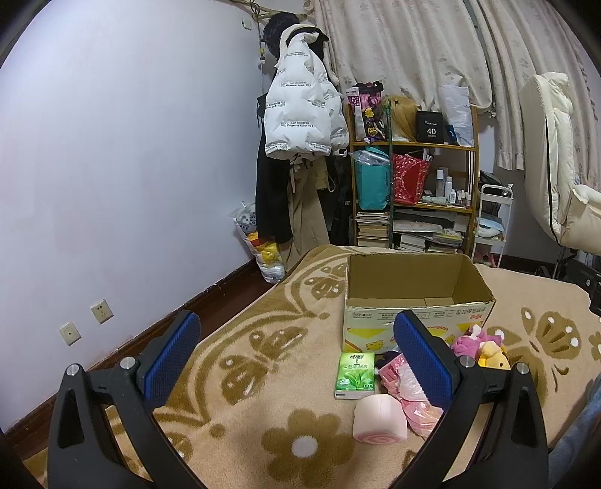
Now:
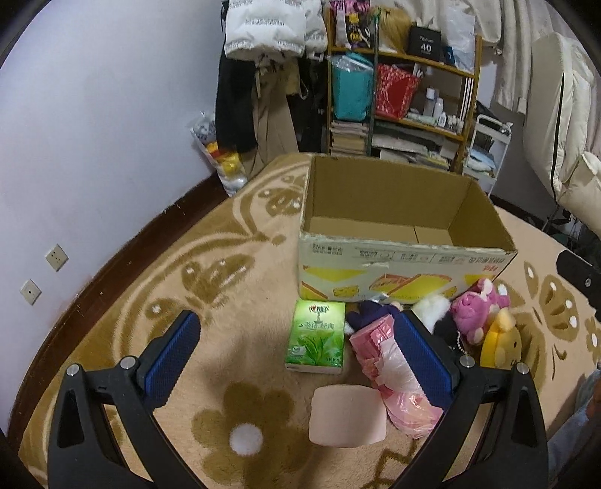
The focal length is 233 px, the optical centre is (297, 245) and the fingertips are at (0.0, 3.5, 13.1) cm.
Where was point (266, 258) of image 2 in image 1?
[316, 328]
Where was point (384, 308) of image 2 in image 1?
[401, 353]
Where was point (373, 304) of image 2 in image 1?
[393, 352]
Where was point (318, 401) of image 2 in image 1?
[358, 409]
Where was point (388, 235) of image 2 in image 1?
[403, 304]
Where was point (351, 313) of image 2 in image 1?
[378, 361]
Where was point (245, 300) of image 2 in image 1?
[303, 356]
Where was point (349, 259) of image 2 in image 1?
[375, 321]
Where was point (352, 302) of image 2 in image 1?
[379, 354]
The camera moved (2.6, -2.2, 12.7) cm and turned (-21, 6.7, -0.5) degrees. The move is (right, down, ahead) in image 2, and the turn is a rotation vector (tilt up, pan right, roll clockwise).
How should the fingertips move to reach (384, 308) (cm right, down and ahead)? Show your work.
Same point in image 1: (401, 353)
Lens distortion: too large to triangulate
Depth by eye ≈ 22.9 cm
Right of the camera ≈ 9.2 cm
Down from the camera ≈ 6.7 cm
Offset = (right, down, depth) − fingertips = (9.2, 6.7, 22.9) − (0.0, 3.5, 13.1) = (9.2, 3.2, 9.8) cm
Between the fingers? no
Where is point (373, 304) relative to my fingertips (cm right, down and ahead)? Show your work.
Same point in image 1: (393, 352)
Lens distortion: too large to triangulate
Depth by eye ≈ 24.0 cm
Right of the camera ≈ 8.3 cm
Down from the camera ≈ 6.4 cm
Offset = (right, down, depth) − fingertips = (8.3, 6.4, 24.0) − (0.0, 3.5, 13.1) = (8.3, 2.9, 10.9) cm
Between the fingers? no
